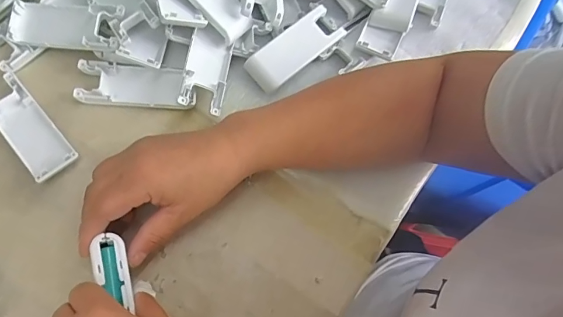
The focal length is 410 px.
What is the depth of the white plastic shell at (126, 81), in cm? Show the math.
Endpoints: (74, 89), (194, 102)
True size: about 10.8 cm
Size in the image = sqrt((194 - 74)^2 + (102 - 89)^2) = 121 px
Distance from the camera = focal length * true size / size in the image = 410 * 10.8 / 121 = 36.6 cm
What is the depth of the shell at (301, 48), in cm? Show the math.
Endpoints: (262, 89), (343, 27)
True size: about 9.8 cm
Size in the image = sqrt((343 - 262)^2 + (89 - 27)^2) = 102 px
Distance from the camera = focal length * true size / size in the image = 410 * 9.8 / 102 = 39.4 cm
